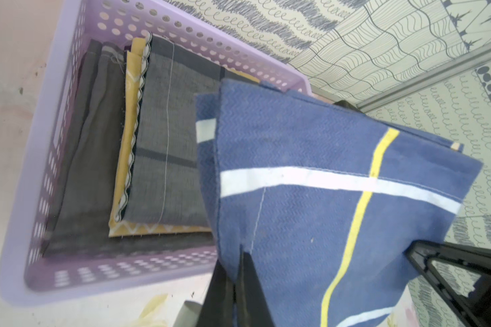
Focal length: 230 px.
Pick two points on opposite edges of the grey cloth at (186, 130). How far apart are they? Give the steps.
Physical span: about 17.6 cm
Endpoints: (169, 224), (200, 56)
Span in pixels = sqrt((200 - 169)^2 + (224 - 56)^2) = 171 px
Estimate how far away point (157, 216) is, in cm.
19.3
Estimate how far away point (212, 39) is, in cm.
28.5
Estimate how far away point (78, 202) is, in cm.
19.0
